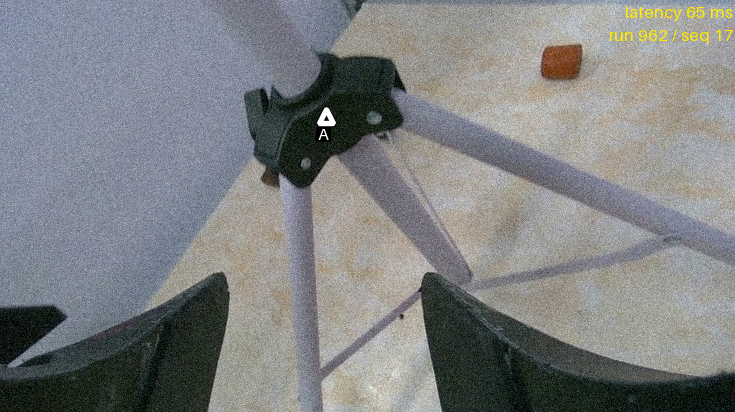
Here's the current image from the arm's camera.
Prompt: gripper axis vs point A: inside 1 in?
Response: no

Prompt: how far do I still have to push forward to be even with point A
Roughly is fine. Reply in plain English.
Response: 2 in forward.

